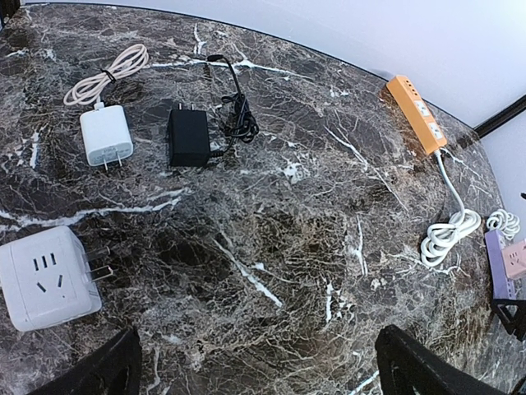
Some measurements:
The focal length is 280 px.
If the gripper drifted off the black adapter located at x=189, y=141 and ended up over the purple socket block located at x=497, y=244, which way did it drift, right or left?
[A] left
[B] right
B
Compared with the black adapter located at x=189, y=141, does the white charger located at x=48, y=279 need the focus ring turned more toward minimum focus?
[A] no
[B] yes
B
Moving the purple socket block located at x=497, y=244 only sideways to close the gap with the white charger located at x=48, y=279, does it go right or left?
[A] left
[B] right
A
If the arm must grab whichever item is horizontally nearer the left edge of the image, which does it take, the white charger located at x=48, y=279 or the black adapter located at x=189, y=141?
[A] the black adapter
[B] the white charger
B
